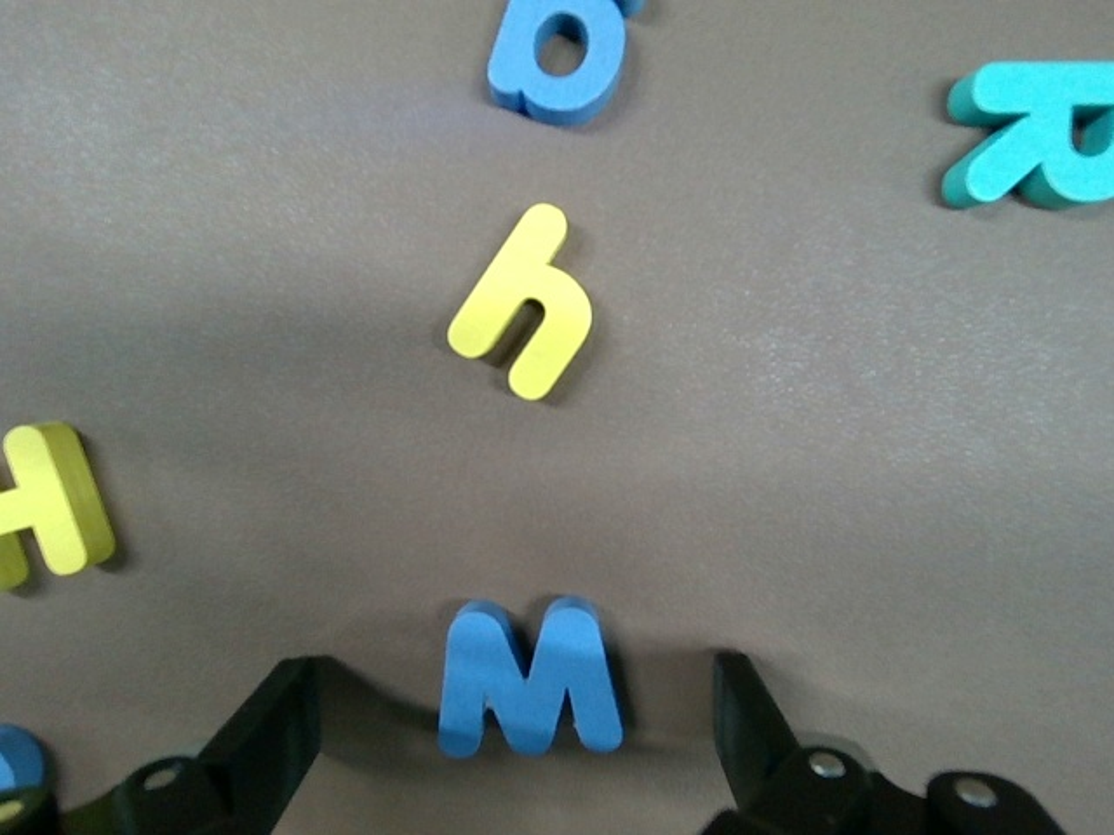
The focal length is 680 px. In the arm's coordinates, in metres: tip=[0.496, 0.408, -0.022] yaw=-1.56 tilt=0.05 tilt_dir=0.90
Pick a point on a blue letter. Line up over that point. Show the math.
Blue letter: pixel (484, 670)
Spot straight below the gripper: (516, 665)
Gap right in the picture ≈ -0.004 m
Gap up in the picture ≈ 0.010 m
Picture right, in the arm's axes = (cos(yaw), sin(yaw)) = (cos(-1.56), sin(-1.56)) = (0.011, -1.000)
Picture up, in the arm's axes = (-sin(yaw), cos(yaw)) = (1.000, 0.011)
Move = gap right × picture right + gap up × picture up = -0.004 × (0.011, -1.000) + 0.010 × (1.000, 0.011) = (0.010, 0.004) m
Goal = tip + move = (0.496, 0.408) + (0.010, 0.004) = (0.506, 0.412) m
Distance to move = √(0.010² + 0.004²) = 0.011 m
Lined up before moving (within 0.02 m)? 0.011 < 0.02, so yes
